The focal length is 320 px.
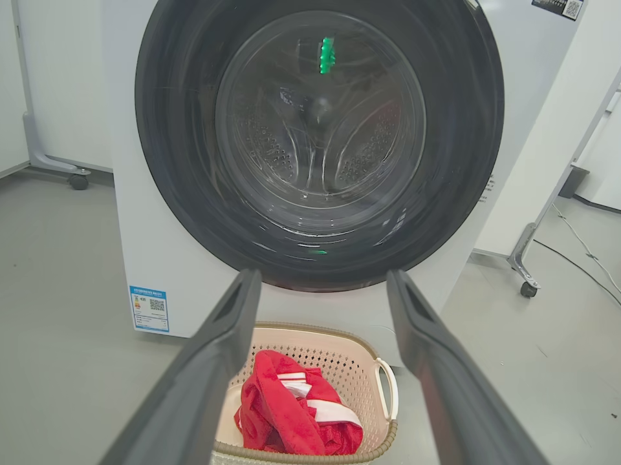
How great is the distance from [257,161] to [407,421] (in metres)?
0.56

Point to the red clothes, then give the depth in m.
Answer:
[283, 413], 0.428 m

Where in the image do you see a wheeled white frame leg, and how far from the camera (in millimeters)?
[517,257], 1205 millimeters

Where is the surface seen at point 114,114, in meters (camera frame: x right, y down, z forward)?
(-0.271, -0.164, 0.455)

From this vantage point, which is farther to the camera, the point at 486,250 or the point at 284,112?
the point at 486,250

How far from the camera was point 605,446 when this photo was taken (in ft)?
1.97

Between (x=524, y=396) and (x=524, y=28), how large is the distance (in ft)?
2.51

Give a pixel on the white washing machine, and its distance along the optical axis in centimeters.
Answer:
(161, 193), 47.5 centimeters

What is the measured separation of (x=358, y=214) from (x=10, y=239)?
37.36 inches

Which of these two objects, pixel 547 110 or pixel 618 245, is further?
pixel 618 245

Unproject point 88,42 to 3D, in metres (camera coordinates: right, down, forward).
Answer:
(-0.654, -0.564, 0.968)

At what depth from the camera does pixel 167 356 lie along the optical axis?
62.9 centimetres

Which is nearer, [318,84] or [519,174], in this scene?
[318,84]

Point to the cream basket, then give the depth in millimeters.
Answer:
(361, 345), 555 millimeters

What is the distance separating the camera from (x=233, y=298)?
9.2 cm

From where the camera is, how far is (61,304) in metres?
0.70

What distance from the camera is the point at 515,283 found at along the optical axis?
3.943 feet

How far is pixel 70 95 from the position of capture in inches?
41.10

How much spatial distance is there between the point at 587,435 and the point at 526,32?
0.83 m

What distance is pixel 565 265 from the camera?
1468mm

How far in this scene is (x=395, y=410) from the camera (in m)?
0.43
